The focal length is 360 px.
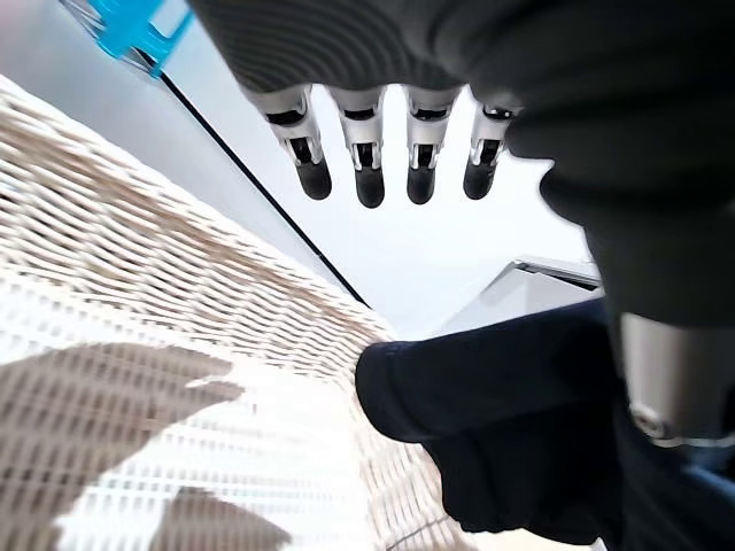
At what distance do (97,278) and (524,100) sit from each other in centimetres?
20.3

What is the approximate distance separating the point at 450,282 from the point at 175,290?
53.54 inches

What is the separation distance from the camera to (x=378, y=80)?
0.258 feet

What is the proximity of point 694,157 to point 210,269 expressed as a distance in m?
0.206

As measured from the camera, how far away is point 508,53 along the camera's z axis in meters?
0.053

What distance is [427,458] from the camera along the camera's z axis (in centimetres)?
25.4

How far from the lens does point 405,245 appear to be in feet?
4.732

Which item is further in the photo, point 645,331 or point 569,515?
point 569,515

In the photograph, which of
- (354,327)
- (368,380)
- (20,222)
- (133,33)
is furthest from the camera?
(133,33)

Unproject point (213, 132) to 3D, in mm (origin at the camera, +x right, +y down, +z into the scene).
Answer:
(-597, -597, 1324)

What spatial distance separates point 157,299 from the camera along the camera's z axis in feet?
0.649

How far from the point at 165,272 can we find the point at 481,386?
6.91 inches

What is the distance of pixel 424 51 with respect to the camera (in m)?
0.065

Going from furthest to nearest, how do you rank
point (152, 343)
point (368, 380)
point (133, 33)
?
point (133, 33), point (152, 343), point (368, 380)

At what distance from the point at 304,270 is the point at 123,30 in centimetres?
142.7

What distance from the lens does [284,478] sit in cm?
21.4

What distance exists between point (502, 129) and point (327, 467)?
0.224 m

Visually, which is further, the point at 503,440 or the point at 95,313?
the point at 95,313

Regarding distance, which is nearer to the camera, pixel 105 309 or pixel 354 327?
pixel 105 309

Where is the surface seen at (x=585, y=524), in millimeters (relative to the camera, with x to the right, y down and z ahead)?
(66, 73, 114)

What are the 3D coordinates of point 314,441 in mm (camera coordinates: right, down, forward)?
(-43, 101, 248)

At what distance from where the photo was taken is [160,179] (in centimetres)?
17.0

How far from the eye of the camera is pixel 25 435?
0.435 feet
